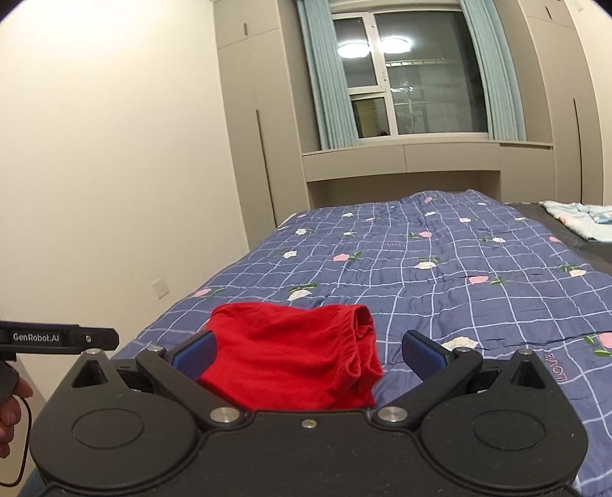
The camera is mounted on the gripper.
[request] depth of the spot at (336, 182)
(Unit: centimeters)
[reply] 209.5 cm
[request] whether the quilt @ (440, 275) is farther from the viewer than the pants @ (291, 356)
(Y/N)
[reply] Y
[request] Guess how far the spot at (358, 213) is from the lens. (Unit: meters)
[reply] 1.230 m
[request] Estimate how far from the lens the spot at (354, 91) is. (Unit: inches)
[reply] 83.7 in
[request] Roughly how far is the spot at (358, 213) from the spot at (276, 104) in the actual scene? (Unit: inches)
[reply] 45.0 in
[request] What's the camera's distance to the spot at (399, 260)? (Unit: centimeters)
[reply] 65.7 cm
